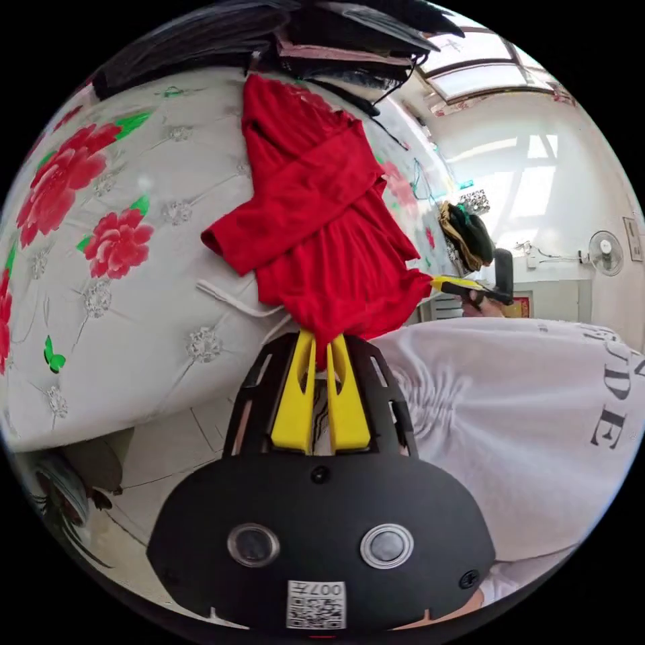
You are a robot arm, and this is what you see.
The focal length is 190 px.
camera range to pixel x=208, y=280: 17 cm
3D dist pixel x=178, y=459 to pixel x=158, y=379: 98 cm
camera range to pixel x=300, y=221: 23 cm
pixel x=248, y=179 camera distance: 19 cm
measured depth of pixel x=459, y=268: 80 cm
